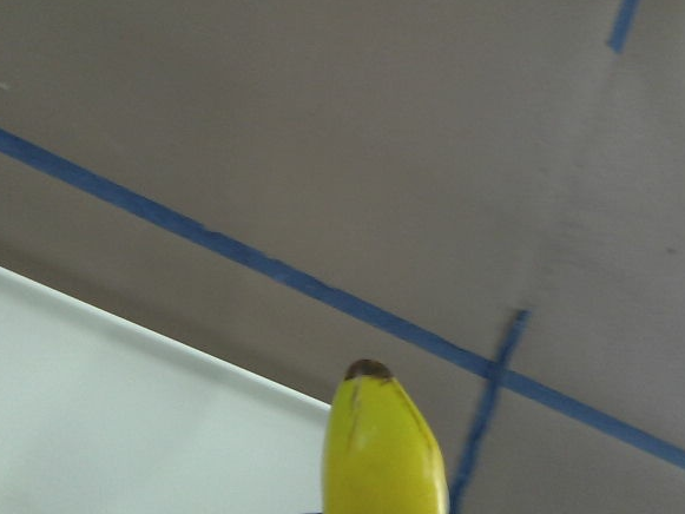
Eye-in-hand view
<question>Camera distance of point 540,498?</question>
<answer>29.2 centimeters.</answer>
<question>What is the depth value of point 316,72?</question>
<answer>28.4 centimeters.</answer>
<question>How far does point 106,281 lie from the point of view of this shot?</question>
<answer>25.7 centimeters.</answer>
